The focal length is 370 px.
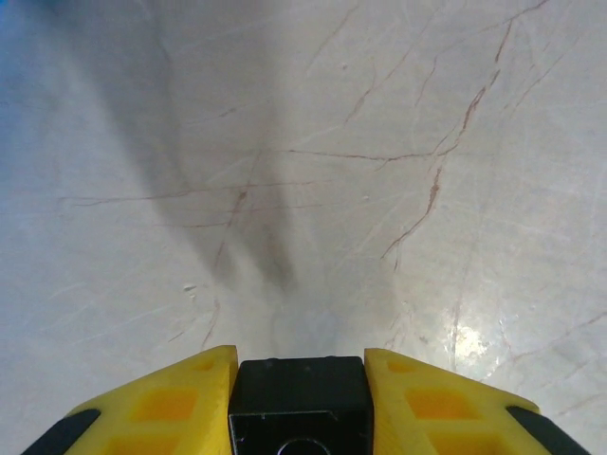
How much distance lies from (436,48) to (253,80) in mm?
48

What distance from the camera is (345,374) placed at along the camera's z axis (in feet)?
0.276

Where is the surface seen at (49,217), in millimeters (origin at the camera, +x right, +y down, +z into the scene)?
(-78, -4, 117)

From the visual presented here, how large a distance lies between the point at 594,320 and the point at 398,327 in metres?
0.055

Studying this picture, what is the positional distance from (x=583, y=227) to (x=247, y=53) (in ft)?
0.338

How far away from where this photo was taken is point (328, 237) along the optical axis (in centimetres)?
10.8

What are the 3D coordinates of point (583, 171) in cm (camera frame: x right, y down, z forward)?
(7.5, -1.5, 9.7)

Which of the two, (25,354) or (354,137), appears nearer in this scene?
(354,137)

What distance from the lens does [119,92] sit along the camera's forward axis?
10.6 centimetres

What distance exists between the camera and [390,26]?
0.094 meters

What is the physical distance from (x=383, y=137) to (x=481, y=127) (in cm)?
2.5

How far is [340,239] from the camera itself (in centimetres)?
10.8

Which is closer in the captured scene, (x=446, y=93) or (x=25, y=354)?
(x=446, y=93)

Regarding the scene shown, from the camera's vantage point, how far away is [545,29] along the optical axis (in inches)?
3.58

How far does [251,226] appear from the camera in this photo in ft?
0.361

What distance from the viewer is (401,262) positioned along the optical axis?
0.108m

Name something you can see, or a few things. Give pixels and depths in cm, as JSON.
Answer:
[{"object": "black lego", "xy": [301, 393], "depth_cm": 7.9}]
